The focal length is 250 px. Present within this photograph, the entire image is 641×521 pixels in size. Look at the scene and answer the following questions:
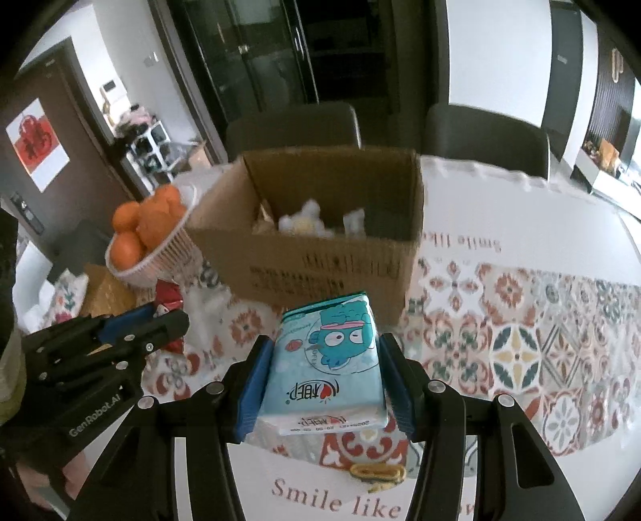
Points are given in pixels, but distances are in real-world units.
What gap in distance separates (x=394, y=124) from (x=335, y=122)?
111.3 cm

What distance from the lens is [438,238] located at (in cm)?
35.5

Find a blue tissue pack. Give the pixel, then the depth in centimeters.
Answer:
[327, 361], 9.7 centimeters

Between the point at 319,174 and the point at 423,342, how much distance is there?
247mm

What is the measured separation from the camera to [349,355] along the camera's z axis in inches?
3.82

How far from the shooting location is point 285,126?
529 millimetres

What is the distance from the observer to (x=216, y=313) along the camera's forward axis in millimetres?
347

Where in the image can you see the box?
(321, 261)

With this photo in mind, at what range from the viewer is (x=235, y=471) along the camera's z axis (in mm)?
216

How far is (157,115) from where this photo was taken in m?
1.22

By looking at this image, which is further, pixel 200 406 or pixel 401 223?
pixel 401 223

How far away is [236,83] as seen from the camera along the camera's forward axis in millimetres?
1127

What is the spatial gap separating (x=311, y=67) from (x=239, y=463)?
1.60 m

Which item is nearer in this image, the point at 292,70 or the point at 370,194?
the point at 370,194

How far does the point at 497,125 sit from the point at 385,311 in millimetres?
574

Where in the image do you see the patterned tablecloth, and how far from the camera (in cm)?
[521, 341], 24.1 cm

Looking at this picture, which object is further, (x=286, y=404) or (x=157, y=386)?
(x=157, y=386)

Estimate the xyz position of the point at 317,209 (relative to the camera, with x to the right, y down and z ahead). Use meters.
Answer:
(-0.009, -0.089, 0.321)

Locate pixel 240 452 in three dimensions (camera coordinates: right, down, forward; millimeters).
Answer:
(-101, 213, 230)

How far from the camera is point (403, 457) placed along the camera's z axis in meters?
0.20
